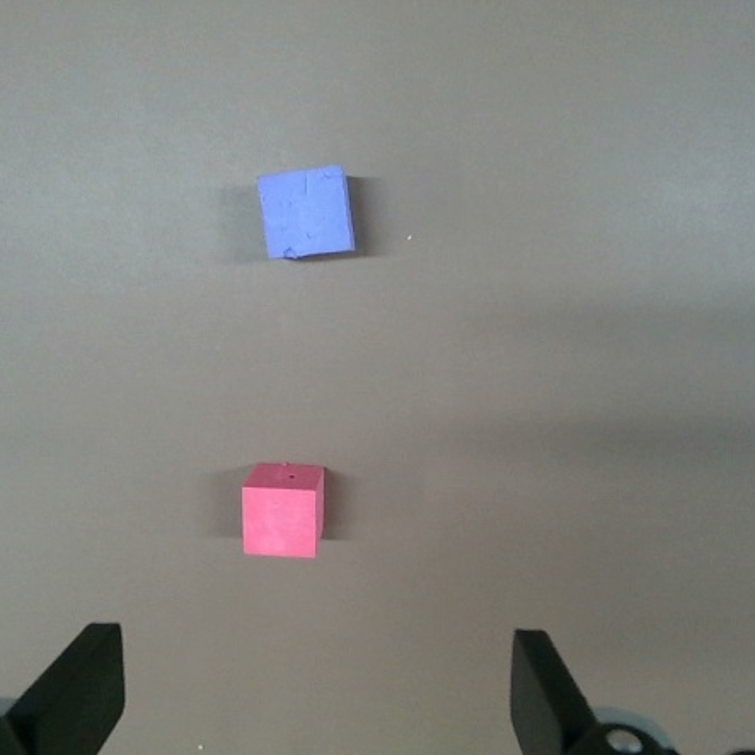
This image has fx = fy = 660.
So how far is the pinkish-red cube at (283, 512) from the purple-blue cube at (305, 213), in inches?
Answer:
~9.1 in
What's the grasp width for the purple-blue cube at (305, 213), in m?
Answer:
Around 0.063 m, I'd say.
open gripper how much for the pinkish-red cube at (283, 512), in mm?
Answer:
It measures about 66 mm.
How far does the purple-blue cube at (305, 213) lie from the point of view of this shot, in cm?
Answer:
Maybe 47.3 cm.
